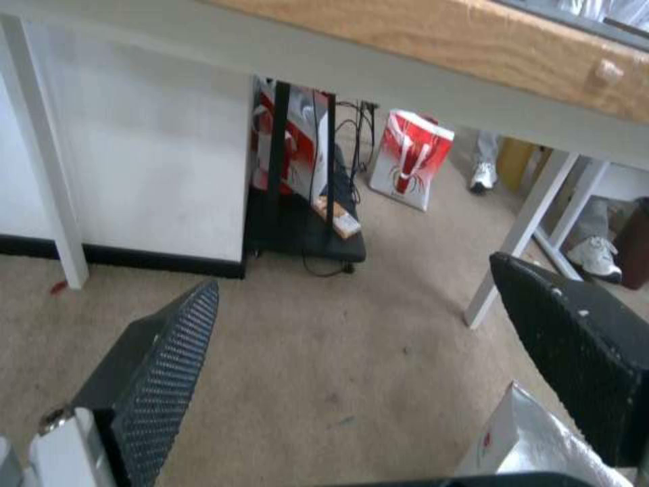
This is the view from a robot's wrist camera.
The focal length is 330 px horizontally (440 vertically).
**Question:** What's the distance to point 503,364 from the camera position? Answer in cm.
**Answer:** 107.7

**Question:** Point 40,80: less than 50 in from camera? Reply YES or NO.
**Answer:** YES

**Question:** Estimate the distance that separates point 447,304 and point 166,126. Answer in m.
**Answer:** 1.006

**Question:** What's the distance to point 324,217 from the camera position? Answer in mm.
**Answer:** 1217

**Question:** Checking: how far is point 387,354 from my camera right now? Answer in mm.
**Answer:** 995

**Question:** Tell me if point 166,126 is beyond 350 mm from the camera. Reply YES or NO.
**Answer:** YES

